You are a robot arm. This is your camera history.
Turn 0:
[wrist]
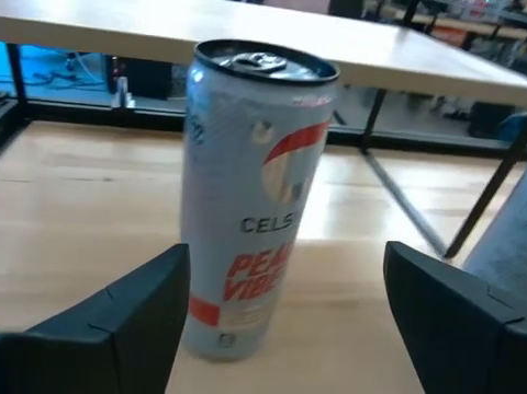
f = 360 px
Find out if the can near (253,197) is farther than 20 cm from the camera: nope
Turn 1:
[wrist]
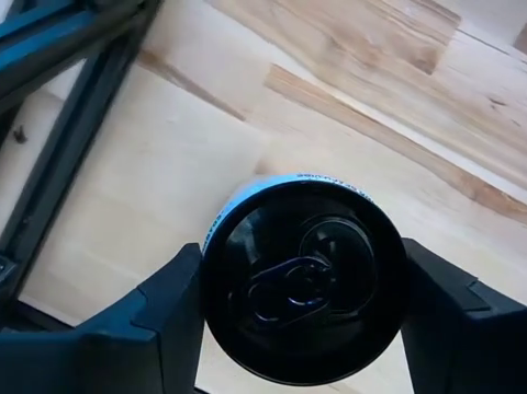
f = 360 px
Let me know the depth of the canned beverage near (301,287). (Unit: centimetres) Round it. Roughly 9 cm from the viewpoint.
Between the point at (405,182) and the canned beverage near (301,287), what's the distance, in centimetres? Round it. I'd say 19 cm.
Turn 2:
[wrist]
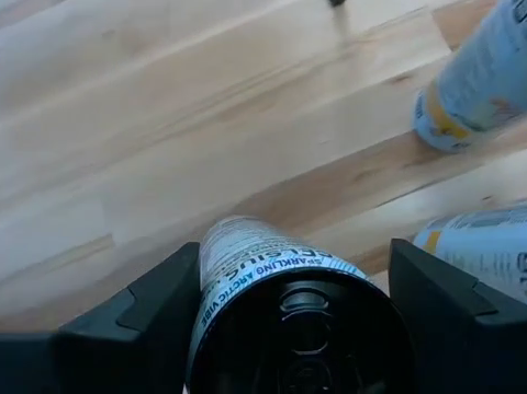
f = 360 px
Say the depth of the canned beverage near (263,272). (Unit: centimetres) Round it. That's 8 cm.
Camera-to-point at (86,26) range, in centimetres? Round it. It's roughly 30 cm from the lens.
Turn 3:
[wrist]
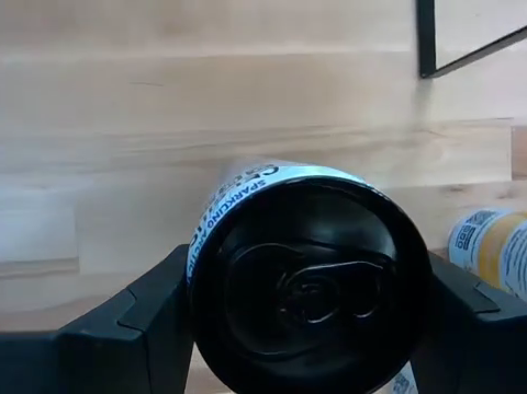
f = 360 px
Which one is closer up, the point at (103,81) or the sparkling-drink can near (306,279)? The sparkling-drink can near (306,279) is closer to the camera.
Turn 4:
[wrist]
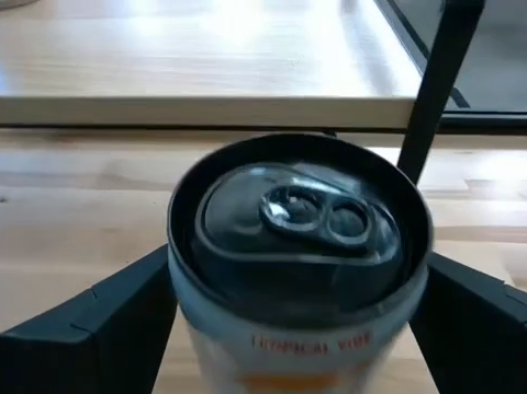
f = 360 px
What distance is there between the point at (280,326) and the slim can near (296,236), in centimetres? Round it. I get 2 cm.
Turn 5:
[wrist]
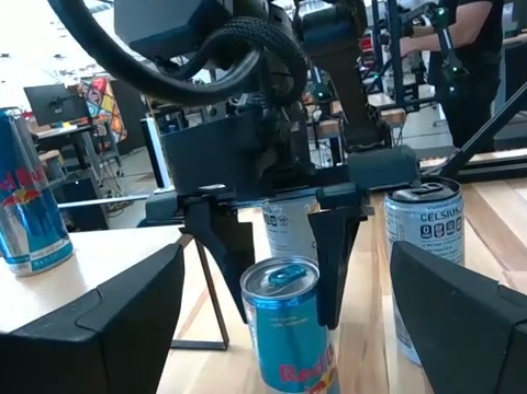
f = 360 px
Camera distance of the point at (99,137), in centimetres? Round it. 468 cm, roughly.
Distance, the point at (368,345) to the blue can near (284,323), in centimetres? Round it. It comes to 19 cm.
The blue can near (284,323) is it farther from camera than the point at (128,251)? nope
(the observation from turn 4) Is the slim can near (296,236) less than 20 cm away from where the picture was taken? yep
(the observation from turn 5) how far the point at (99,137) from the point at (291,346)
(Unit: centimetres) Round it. Somewhere around 507 cm.
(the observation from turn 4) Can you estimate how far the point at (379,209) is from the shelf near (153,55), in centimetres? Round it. Close to 12 cm.
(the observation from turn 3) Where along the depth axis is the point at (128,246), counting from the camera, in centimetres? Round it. I'd estimate 22 cm.
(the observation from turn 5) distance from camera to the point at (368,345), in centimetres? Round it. 35 cm from the camera.
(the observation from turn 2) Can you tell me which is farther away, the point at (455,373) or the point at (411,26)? The point at (411,26), it's more distant.
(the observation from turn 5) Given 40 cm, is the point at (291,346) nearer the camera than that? yep
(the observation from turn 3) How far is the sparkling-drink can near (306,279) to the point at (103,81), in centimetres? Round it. About 19 cm, straight-line.
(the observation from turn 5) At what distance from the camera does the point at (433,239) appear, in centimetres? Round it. It's 26 cm away.
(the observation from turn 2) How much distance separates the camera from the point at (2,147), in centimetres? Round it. I'd estimate 30 cm.
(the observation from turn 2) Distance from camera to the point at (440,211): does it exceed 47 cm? nope
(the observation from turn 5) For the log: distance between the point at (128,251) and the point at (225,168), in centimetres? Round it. approx 18 cm
